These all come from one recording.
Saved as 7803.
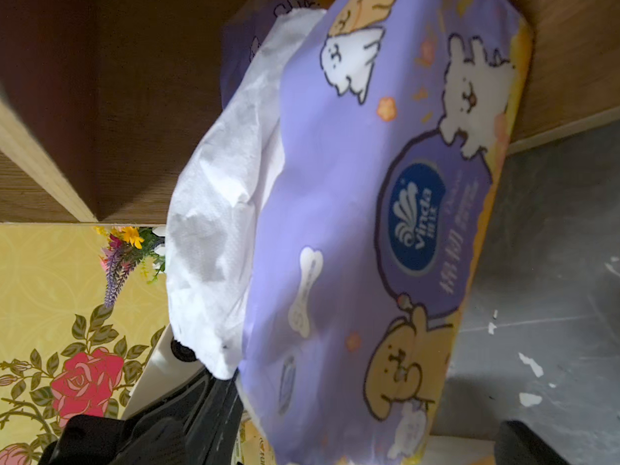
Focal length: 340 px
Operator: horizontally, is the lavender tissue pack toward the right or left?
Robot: Right.
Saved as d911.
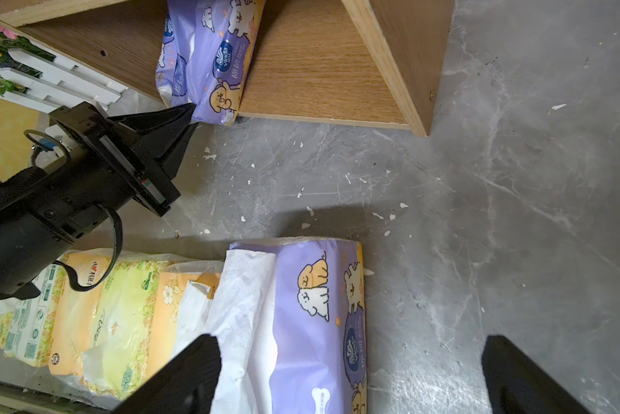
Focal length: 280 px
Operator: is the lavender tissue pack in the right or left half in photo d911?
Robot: Left.
